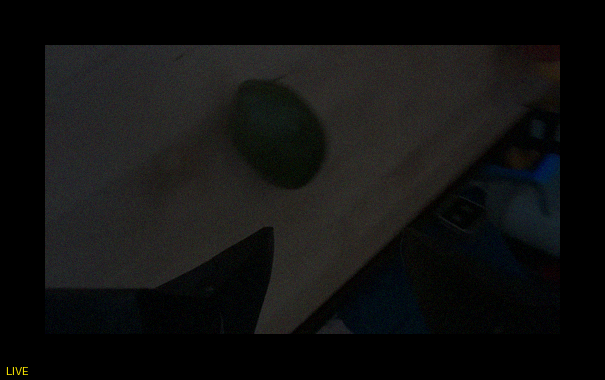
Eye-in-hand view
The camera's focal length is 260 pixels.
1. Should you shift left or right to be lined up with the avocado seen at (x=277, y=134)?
Left
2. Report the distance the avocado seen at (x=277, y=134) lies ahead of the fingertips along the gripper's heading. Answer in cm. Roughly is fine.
About 5 cm
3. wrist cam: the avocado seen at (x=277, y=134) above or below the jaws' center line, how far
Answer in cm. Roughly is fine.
4 cm up
